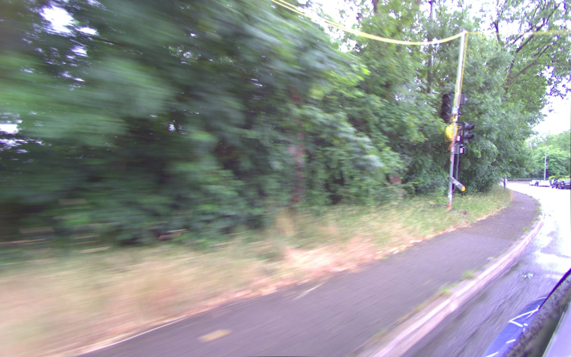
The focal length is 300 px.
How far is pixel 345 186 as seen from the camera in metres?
7.27

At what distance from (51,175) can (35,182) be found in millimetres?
205

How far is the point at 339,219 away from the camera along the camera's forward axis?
6.60 meters

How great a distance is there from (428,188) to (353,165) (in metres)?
7.47

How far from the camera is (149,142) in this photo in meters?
5.11

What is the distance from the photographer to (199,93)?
11.6 feet

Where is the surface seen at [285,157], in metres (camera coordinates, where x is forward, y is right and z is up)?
(6.48, 0.08, 0.37)

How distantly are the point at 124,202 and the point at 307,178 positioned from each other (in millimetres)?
4138

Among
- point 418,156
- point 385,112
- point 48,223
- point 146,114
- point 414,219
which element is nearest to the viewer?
point 146,114

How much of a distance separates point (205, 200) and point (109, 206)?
144 cm

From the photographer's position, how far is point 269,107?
5342 millimetres

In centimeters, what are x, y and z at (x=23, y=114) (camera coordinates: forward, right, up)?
(214, -188, 42)

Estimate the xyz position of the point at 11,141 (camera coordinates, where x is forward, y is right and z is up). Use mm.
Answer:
(3667, -3362, 400)

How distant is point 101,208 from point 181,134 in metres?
1.51

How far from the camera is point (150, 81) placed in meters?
2.75

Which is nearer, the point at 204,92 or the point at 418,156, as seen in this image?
the point at 204,92

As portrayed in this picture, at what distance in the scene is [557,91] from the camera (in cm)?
1873

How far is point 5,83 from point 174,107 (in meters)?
1.46

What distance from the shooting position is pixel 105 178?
430 centimetres

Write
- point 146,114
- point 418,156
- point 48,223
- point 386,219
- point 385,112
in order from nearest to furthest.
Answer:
1. point 146,114
2. point 48,223
3. point 386,219
4. point 385,112
5. point 418,156

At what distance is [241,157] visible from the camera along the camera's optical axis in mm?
5249

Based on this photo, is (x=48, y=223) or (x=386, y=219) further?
(x=386, y=219)

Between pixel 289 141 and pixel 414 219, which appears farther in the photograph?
pixel 414 219
